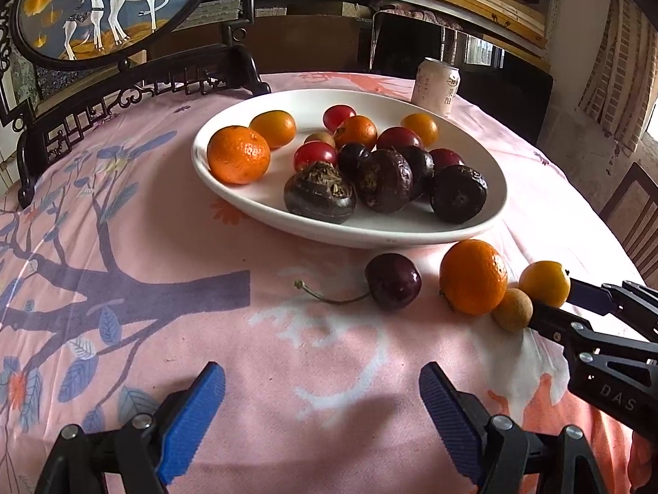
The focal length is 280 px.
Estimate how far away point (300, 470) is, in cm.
9.7
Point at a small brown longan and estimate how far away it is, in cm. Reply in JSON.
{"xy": [511, 309], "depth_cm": 13.2}
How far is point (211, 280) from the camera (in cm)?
14.7
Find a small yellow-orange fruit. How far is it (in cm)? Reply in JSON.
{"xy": [544, 282], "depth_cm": 13.0}
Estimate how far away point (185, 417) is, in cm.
7.6
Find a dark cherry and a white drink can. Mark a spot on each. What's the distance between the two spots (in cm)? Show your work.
Dark cherry: at (394, 281), depth ≈ 13.0 cm
White drink can: at (437, 86), depth ≈ 30.1 cm
Difference across the image ≈ 31.1 cm
Depth difference = 30.1 − 13.0 = 17.1 cm
Total distance = √(difference across the image² + depth difference²) = √(31.1² + 17.1²) = 35.5 cm
